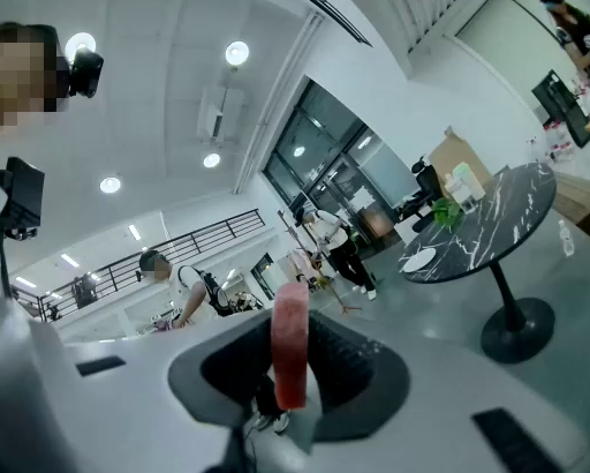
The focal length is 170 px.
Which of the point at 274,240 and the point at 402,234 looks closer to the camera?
the point at 402,234

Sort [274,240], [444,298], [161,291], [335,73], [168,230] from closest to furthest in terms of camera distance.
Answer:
[444,298] → [335,73] → [161,291] → [168,230] → [274,240]

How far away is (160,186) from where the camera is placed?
4904mm

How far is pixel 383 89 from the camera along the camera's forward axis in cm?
245.1

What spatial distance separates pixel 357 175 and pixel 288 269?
3.67 metres

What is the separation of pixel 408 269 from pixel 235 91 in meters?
5.01

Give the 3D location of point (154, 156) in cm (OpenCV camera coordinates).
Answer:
(-417.7, -234.9, 399.0)

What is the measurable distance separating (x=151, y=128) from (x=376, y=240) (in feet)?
21.85

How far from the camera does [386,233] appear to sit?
401.0cm

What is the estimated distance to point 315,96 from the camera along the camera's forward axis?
3.73 metres

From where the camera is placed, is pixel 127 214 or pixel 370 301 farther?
pixel 127 214

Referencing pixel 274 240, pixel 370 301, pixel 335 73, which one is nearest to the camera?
pixel 370 301

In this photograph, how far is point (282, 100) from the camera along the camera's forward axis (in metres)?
3.95

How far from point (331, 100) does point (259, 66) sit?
7.381 ft

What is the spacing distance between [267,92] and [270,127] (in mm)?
1000

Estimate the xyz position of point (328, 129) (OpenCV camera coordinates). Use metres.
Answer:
(0.888, -2.704, 3.941)

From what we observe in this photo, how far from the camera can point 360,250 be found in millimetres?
4696

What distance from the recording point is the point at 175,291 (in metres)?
1.20

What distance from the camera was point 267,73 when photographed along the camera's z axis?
11.743ft

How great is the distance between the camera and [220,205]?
595.9cm

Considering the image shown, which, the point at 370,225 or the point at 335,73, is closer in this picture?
the point at 335,73

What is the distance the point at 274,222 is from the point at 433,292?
17.121 feet

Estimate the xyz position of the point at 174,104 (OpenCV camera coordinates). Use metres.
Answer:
(-3.074, -3.351, 3.171)
